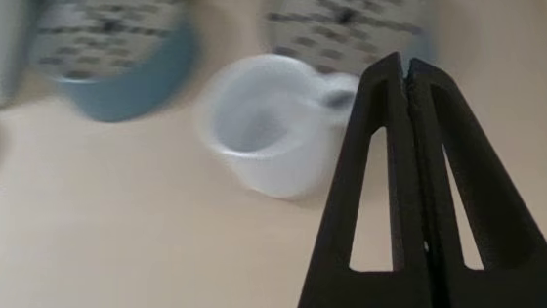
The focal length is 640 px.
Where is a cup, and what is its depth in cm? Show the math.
Position in the image: (266, 133)
Edges: (251, 188), (289, 57)
Span in the image = sqrt((289 - 251)^2 + (188 - 57)^2) = 136 px
Actual span ≈ 8.9 cm
Distance = focal length * actual span / span in the image = 640 * 8.9 / 136 = 41.9 cm
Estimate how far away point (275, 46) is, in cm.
45.6
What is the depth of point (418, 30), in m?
0.440
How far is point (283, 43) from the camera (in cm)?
45.6
